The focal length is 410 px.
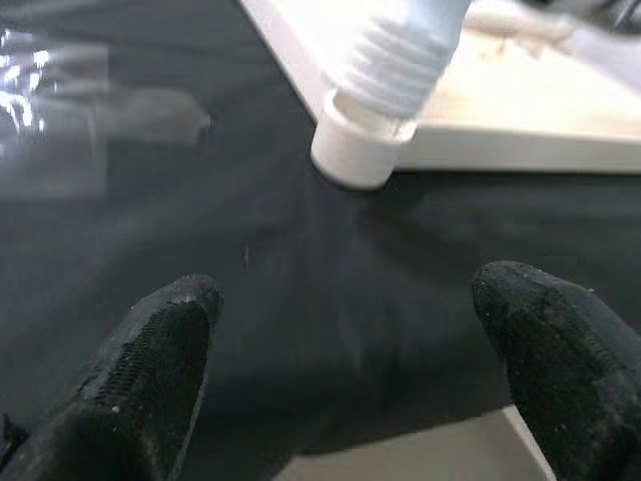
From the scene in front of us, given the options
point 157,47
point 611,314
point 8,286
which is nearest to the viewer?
point 611,314

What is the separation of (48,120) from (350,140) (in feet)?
0.557

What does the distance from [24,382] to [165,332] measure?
4.36 inches

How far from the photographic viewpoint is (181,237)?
206 millimetres

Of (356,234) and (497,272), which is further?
(356,234)

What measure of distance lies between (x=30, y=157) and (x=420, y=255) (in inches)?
8.50

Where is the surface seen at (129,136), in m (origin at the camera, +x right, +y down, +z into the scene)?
(-0.114, -0.060, 0.239)

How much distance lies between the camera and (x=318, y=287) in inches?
8.30

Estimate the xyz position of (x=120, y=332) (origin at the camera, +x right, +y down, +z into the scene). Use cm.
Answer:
(-3.6, 1.6, 7.2)

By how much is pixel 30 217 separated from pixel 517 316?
0.206m

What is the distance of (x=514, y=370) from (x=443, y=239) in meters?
0.177

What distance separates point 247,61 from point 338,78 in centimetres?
16.1

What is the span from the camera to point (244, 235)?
22.0 centimetres

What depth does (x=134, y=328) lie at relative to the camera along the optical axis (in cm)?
7.3

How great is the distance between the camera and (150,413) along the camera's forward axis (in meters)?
0.063

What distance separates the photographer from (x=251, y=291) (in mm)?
198

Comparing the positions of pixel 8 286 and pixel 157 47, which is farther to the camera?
pixel 157 47

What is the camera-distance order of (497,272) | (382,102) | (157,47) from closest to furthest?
(497,272)
(382,102)
(157,47)

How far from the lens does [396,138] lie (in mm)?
236

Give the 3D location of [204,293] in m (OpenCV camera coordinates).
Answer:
(-0.027, 0.012, 0.092)

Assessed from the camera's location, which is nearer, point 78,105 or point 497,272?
point 497,272

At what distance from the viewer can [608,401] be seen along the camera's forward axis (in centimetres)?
5.9

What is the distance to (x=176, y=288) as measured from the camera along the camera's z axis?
0.088 metres
